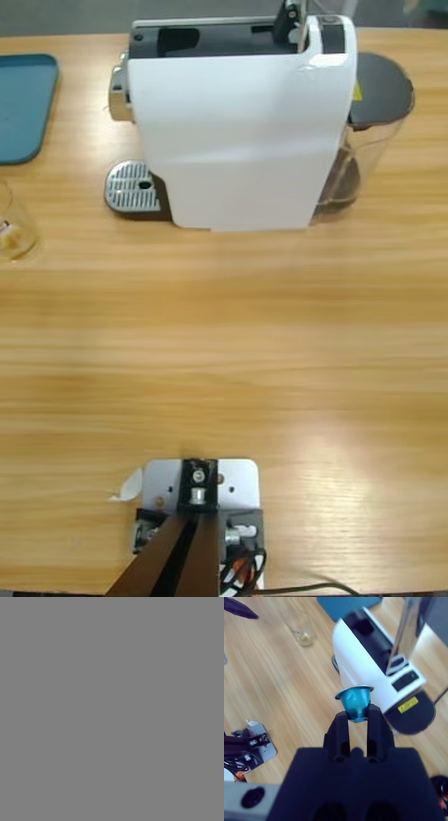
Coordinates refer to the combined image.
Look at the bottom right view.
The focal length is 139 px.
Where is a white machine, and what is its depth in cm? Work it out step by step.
Pixel: (366, 653)
Edge pixels: (336, 624), (423, 729)
Size in pixels = √((423 - 336)² + (729 - 624)²) = 136 px
Actual size ≈ 26.6 cm
Depth = focal length × actual size / size in pixels = 139 × 26.6 / 136 = 27.2 cm
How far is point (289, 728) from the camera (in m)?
0.42
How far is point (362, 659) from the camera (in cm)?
25.6
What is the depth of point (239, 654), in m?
0.47
